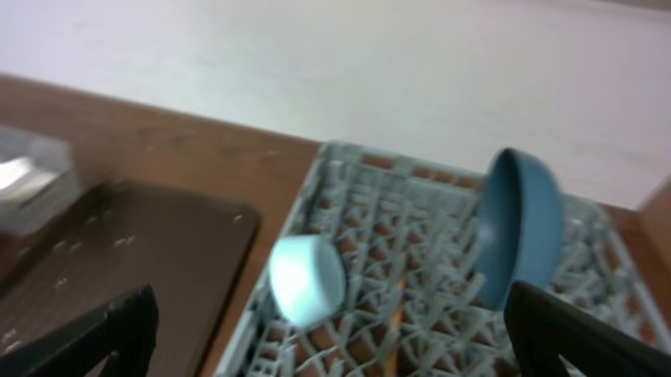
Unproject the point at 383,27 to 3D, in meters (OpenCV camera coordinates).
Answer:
(0.090, -0.282, 0.601)

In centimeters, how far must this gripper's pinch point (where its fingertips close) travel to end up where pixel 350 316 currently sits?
40.1

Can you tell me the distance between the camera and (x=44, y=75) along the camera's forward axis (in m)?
0.831

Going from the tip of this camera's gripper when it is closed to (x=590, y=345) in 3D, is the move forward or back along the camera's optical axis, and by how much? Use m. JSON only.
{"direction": "back", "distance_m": 0.030}

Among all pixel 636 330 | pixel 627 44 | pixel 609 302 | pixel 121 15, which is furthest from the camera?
pixel 121 15

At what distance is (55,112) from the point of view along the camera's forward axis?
76.5 cm

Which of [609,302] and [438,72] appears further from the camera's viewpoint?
[438,72]

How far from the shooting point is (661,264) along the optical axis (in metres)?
0.620

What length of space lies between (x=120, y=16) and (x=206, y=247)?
0.530 m

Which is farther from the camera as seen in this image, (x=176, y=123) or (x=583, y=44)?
(x=176, y=123)

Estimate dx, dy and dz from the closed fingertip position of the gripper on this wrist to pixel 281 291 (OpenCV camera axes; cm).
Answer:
(-5.7, 8.3, 28.6)

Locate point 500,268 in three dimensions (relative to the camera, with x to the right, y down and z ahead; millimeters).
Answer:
(230, 112, 463)

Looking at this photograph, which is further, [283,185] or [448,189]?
[283,185]

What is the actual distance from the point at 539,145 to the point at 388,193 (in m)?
0.325

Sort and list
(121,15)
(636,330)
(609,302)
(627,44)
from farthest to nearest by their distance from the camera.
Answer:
(121,15)
(627,44)
(609,302)
(636,330)

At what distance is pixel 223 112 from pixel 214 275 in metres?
0.424

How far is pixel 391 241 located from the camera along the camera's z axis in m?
0.579

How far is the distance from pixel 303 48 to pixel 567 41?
456 millimetres

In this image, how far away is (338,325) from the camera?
1.529 feet

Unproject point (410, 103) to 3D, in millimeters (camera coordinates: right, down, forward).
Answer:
(156, -167, 680)

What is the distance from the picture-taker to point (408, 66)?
24.99 inches

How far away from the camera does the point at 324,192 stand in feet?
2.097

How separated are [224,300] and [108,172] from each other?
0.370m

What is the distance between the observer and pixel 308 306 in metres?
0.384

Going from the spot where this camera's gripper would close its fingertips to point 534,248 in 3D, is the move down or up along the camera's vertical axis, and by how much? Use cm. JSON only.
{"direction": "down", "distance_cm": 2.5}

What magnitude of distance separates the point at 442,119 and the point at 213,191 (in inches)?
18.54

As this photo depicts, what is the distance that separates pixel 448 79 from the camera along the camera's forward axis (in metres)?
0.635
